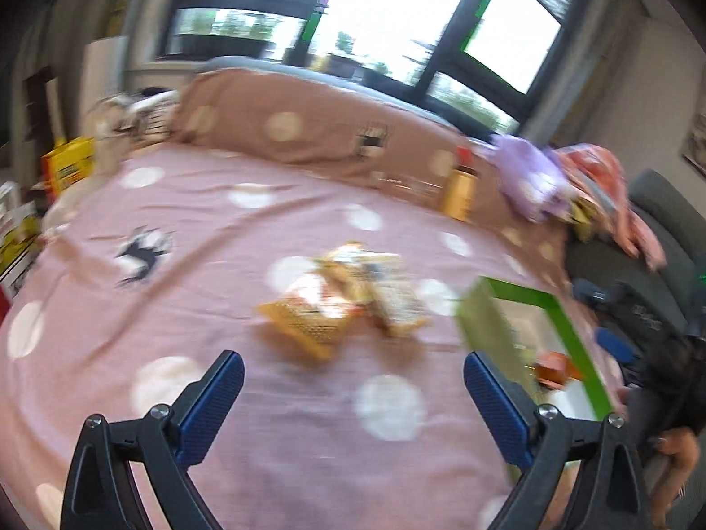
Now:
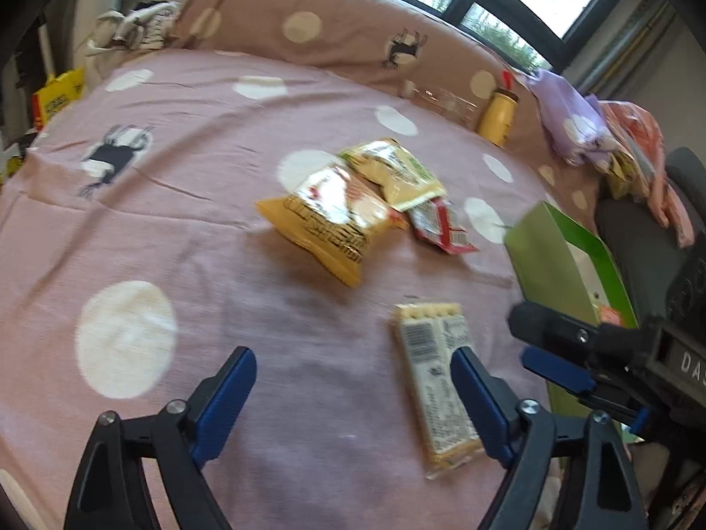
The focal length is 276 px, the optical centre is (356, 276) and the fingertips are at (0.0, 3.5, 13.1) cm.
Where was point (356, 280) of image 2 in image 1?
[328, 357]
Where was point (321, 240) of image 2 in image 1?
[302, 331]
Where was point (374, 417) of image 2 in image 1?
[346, 446]
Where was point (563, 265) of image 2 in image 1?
[502, 329]
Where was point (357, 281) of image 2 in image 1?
[329, 358]
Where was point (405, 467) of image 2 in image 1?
[373, 480]
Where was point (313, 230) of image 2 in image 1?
[296, 324]
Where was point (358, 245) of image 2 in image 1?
[329, 332]
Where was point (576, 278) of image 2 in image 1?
[509, 338]
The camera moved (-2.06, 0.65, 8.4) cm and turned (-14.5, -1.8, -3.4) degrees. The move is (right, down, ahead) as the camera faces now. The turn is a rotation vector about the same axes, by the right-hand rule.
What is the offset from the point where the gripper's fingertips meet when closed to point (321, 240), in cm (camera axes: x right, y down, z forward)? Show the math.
Match in image 1: (302, 331)
Lens distortion: too large to triangulate
Depth by eye: about 16.9 cm
Right of the camera = (x - centre x) * depth / focal length = (321 - 356) * 16.9 / 276 = -2.1 cm
Down from the camera = (y - centre y) * depth / focal length = (240 - 276) * 16.9 / 276 = -2.2 cm
From the fingertips = (right, down, depth) - fingertips = (-2.1, -2.2, 16.9) - (0.0, 3.5, 13.1) = (-2.1, -5.7, 3.8) cm
If I closed now, would that point be between the fingertips? no
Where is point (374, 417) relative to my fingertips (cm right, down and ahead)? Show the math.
Match in image 1: (346, 446)
Lens distortion: too large to triangulate
Depth by eye: about 14.1 cm
Right of the camera: about 1.0 cm
Down from the camera: about 8.0 cm
From the fingertips = (right, down, depth) - fingertips = (1.0, 8.0, 14.1) - (0.0, 3.5, 13.1) = (1.0, 4.5, 1.0) cm
If I closed now, would that point be between the fingertips? no
